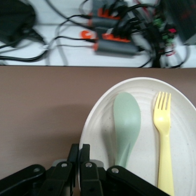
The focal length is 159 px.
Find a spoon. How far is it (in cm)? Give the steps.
Location: (126, 122)
Edge pixels: (126, 92), (126, 164)
Size in pixels = 164 - 92 = 72 px
Actual size ≈ 7.9 cm
Distance = focal length × actual size / size in pixels = 159 × 7.9 / 72 = 17.4 cm
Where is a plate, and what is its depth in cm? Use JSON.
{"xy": [191, 135], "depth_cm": 19.7}
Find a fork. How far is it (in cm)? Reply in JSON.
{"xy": [163, 135], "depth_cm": 18.8}
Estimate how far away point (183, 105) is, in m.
0.197
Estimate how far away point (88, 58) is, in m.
0.338
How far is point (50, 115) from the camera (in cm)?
26.8
